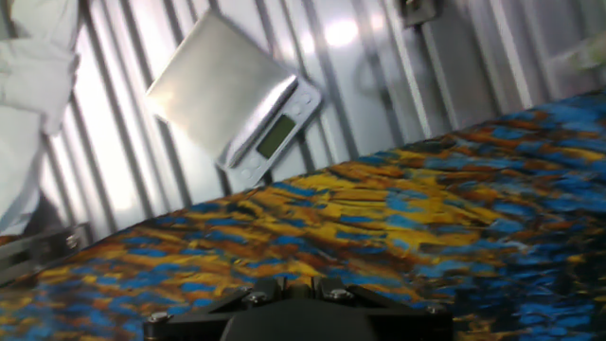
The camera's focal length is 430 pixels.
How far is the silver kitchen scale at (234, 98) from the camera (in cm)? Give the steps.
Actual span ≈ 12.2 cm
Opposite edges: (173, 55), (288, 142)
Span in pixels = √((288 - 173)² + (142 - 55)²) = 144 px
Distance = focal length × actual span / span in pixels = 430 × 12.2 / 144 = 36.4 cm
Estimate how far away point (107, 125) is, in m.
0.396
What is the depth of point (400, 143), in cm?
35.4
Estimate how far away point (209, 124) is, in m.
0.364
